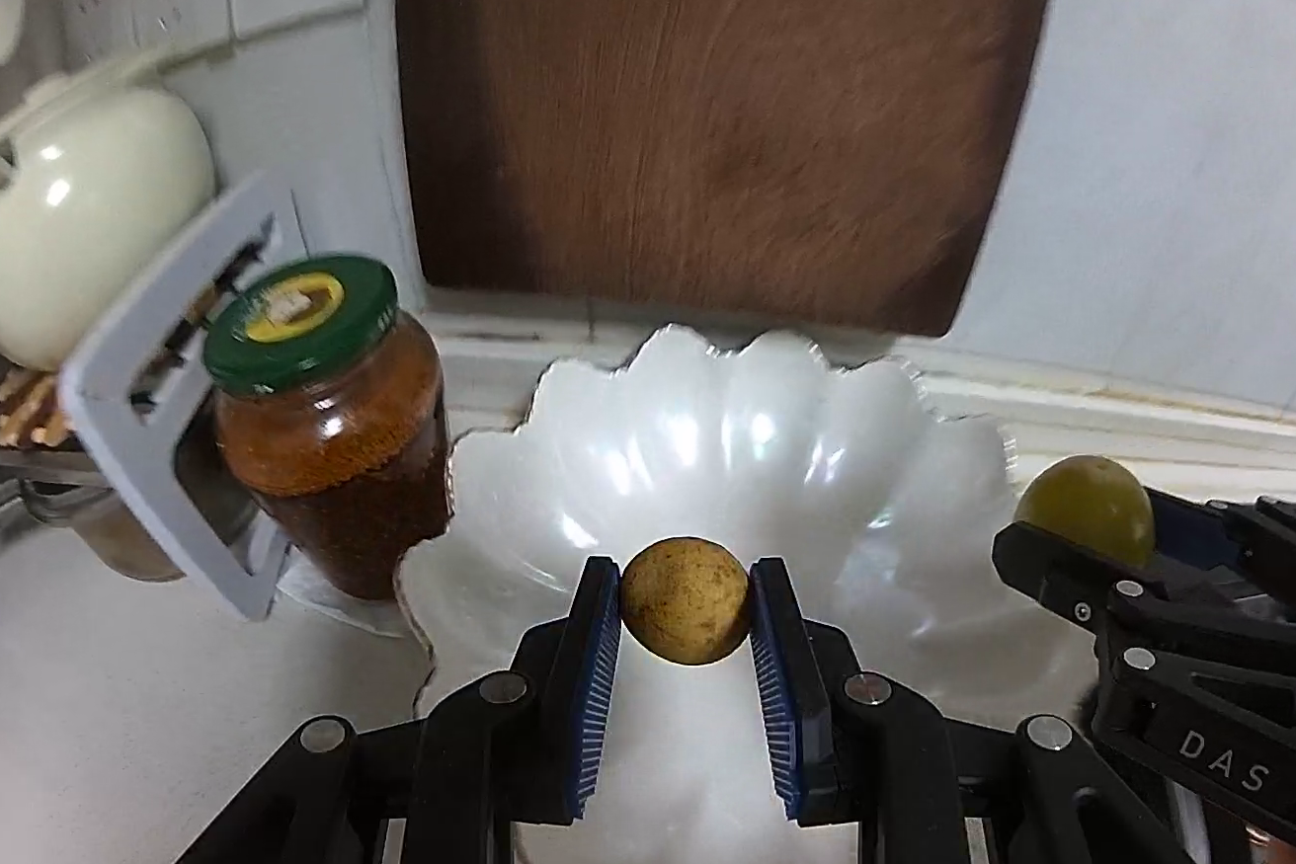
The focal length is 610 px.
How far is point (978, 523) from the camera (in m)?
0.276
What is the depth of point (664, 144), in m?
0.232
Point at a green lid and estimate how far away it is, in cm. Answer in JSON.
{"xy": [314, 313], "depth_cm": 18.7}
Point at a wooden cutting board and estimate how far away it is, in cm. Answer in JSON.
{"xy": [720, 10], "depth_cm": 19.1}
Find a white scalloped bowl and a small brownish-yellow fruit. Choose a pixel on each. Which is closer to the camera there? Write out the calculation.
White scalloped bowl: pixel (765, 450), depth ≈ 32.2 cm
Small brownish-yellow fruit: pixel (682, 593), depth ≈ 10.9 cm
Comparison: 10.9 < 32.2
Closer: small brownish-yellow fruit
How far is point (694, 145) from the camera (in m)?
0.231
